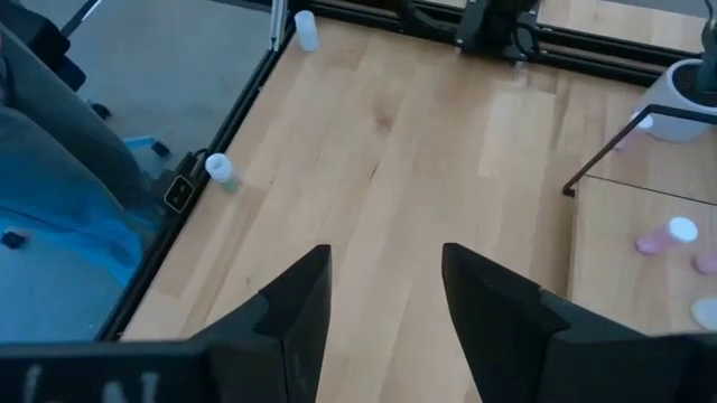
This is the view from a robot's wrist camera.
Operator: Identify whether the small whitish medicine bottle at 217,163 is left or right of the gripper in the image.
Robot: Left, as far as I can tell.
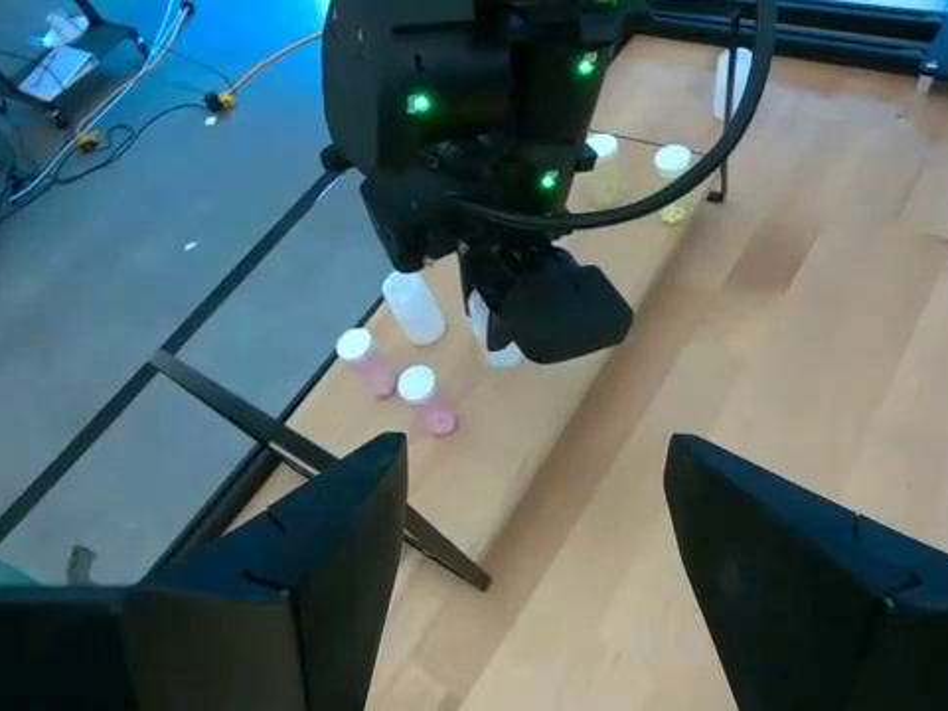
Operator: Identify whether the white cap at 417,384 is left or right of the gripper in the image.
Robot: Left, as far as I can tell.
